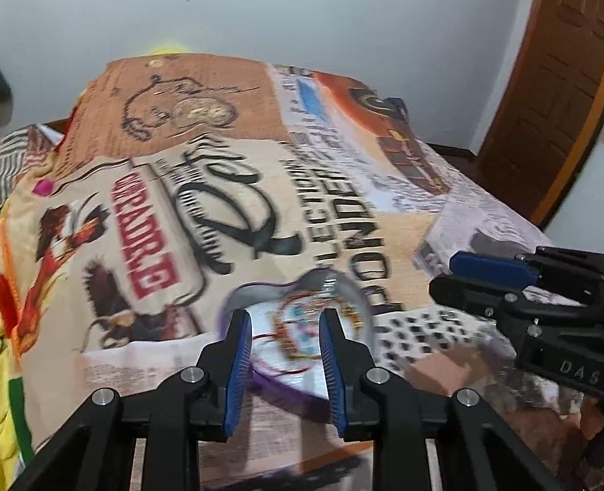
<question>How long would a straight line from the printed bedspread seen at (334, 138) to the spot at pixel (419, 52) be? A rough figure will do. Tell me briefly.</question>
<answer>Just about 137 cm.</answer>
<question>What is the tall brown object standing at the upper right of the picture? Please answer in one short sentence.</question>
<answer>It is a door.</answer>
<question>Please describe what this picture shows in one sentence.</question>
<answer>A black gripper with blue-lined jaws is positioned over a bed with a printed cover, on which a heart-shaped container holding beaded items rests, with a brown door in the background.</answer>
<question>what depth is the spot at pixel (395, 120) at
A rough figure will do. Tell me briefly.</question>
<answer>Close to 68 cm.</answer>
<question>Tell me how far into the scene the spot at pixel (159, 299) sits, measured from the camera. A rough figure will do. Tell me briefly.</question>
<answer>About 20 cm from the camera.</answer>
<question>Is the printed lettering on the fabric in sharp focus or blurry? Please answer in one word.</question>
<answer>Blurry</answer>
